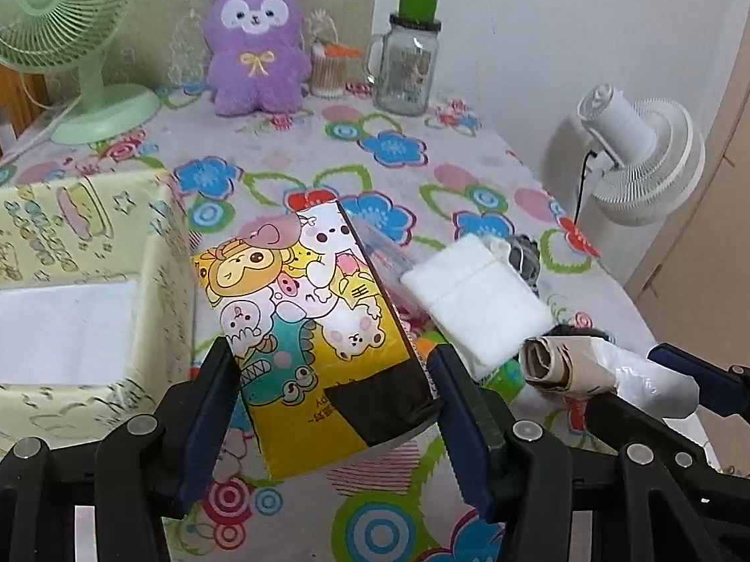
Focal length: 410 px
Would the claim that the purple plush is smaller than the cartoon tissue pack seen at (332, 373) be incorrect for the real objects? Yes.
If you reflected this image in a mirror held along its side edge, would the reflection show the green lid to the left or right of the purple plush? Left.
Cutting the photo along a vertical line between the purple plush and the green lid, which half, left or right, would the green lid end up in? Right.
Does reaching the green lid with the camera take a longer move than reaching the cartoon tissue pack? Yes.
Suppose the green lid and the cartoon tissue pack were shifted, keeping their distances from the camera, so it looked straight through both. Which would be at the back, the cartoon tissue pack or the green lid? The green lid.
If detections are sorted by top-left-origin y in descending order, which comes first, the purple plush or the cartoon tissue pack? The cartoon tissue pack.
